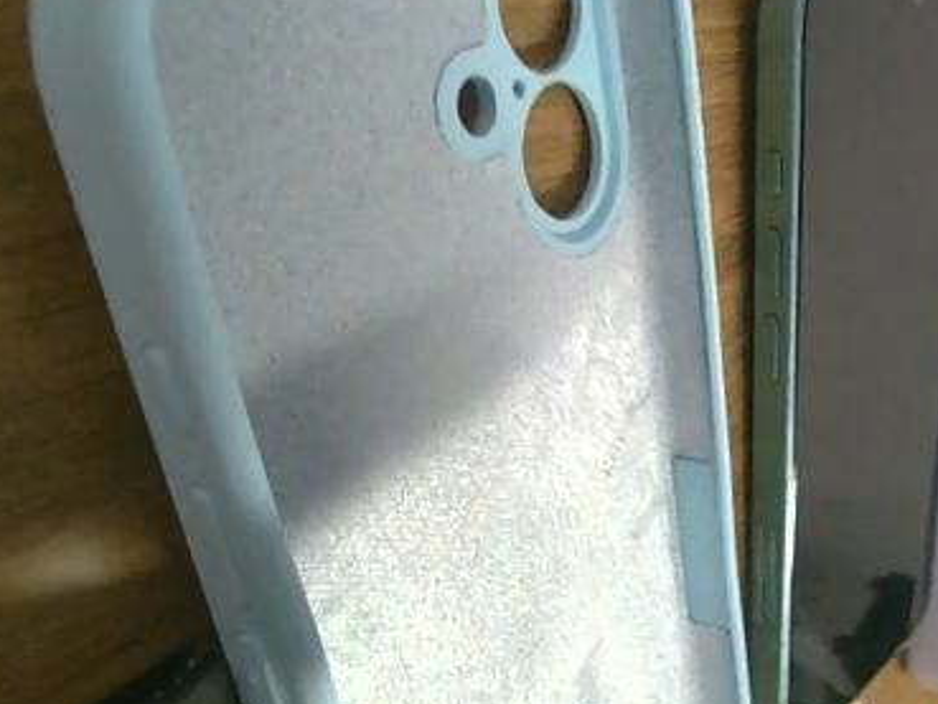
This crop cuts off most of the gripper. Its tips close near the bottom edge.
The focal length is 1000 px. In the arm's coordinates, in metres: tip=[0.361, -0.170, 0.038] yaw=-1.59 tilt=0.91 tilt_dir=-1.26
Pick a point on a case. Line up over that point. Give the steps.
Case: pixel (430, 397)
Spot straight below the gripper: (424, 627)
Gap right in the image ≈ 0.003 m
Gap up in the image ≈ 0.026 m
Image right, in the arm's axes = (cos(yaw), sin(yaw)) = (cos(-1.59), sin(-1.59)) = (-0.019, -1.000)
Image up, in the arm's axes = (-sin(yaw), cos(yaw)) = (1.000, -0.019)
Move = gap right * image right + gap up * image up = 0.003 * (-0.019, -1.000) + 0.026 * (1.000, -0.019) = (0.026, -0.003) m
Goal = tip + move = (0.361, -0.170) + (0.026, -0.003) = (0.387, -0.173) m
Distance to move = sqrt(0.026^2 + (-0.003)^2) = 0.026 m
Already lined up (within 0.02 m)? 0.026 >= 0.02, so no
